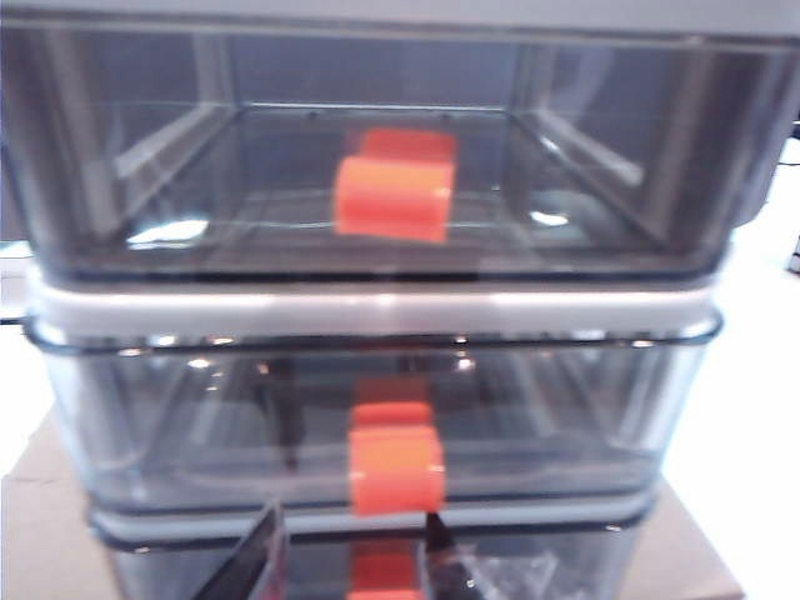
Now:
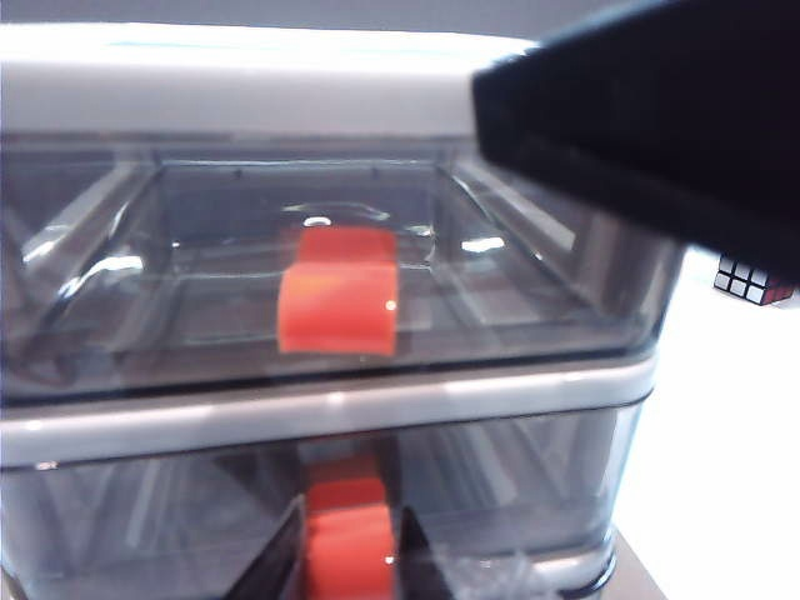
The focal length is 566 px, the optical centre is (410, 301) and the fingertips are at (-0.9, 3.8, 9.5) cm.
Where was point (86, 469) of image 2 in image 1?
[160, 364]
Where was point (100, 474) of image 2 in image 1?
[172, 373]
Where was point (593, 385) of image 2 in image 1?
[649, 308]
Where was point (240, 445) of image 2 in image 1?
[298, 345]
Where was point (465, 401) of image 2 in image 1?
[513, 313]
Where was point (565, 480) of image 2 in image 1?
[613, 422]
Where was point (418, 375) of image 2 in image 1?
[466, 283]
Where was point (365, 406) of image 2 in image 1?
[414, 310]
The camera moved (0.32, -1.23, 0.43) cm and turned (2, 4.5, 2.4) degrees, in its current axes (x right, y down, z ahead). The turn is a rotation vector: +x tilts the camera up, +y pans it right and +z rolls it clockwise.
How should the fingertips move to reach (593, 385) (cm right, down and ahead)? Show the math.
In image 1: (649, 308)
Lens distortion: small
Without the rotation = (649, 308) rotated by (-2, -4.5, -2.4) degrees = (599, 318)
Shift in y = 318 - 385 = -67 px
Pixels from centre = 318 - 301 = 17 px
Depth = (focal length × move down - pixels from centre × move ahead) / shift = (566 × (-1.23) - 17 × 0.43) / (-67) = (-696.18 - 7.31) / (-67) = -703.49 / (-67) = 10.5 cm
Right of the camera = (x - centre x) × depth / focal length = (593 - 410) × 10.5 / 566 = 3.4 cm
Down from the camera = (y - centre y) × depth / focal length = (385 - 301) × 10.5 / 566 = 1.6 cm
From the fingertips = (right, down, depth) - fingertips = (3.4, 1.6, 10.5) - (-0.9, 3.8, 9.5) = (4.3, -2.2, 1.0) cm
Between the fingers? no
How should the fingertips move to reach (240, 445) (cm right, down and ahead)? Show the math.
In image 1: (298, 345)
Lens distortion: small
Without the rotation = (298, 345) rotated by (-2, -4.5, -2.4) degrees = (253, 372)
Shift in y = 372 - 445 = -73 px
Pixels from centre = 372 - 301 = 71 px
Depth = (focal length × move down - pixels from centre × move ahead) / shift = (566 × (-1.23) - 71 × 0.43) / (-73) = (-696.18 - 30.53) / (-73) = -726.71 / (-73) = 10.0 cm
Right of the camera = (x - centre x) × depth / focal length = (240 - 410) × 10.0 / 566 = -3.0 cm
Down from the camera = (y - centre y) × depth / focal length = (445 - 301) × 10.0 / 566 = 2.5 cm
From the fingertips = (right, down, depth) - fingertips = (-3.0, 2.5, 10.0) - (-0.9, 3.8, 9.5) = (-2.1, -1.3, 0.5) cm
Between the fingers? maybe
